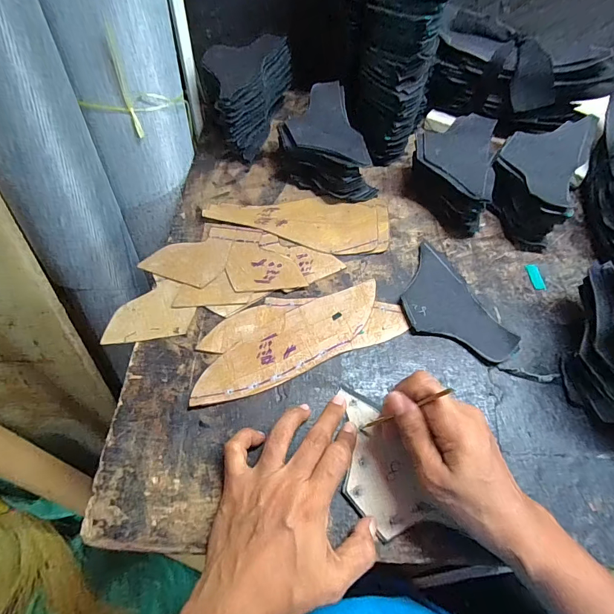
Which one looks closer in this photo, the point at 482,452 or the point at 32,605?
the point at 482,452

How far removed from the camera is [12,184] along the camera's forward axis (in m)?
0.378

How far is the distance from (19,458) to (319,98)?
1.906 feet

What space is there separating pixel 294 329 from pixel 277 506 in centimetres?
16.0

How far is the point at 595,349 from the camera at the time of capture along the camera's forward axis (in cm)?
31.5

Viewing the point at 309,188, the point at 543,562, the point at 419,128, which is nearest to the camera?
the point at 543,562

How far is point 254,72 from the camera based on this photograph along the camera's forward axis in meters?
0.447

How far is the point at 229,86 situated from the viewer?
0.435 metres

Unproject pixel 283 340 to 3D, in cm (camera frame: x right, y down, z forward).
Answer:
(-2.3, 3.3, 35.5)

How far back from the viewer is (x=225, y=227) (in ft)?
1.397

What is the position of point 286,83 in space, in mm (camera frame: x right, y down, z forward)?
(-29, -320, 518)

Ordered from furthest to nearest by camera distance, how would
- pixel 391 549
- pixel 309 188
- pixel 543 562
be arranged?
pixel 309 188
pixel 391 549
pixel 543 562

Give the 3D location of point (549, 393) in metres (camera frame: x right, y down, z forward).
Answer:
(0.227, 0.081, 0.339)

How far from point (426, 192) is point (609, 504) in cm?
35.2

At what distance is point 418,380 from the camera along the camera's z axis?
0.250m

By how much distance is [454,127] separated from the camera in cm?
45.0

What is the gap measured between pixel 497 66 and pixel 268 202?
1.060 ft

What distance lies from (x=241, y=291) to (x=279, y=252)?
67mm

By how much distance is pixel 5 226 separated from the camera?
360mm

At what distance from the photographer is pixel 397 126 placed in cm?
44.6

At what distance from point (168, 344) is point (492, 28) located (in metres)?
0.534

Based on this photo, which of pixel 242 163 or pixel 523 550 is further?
pixel 242 163
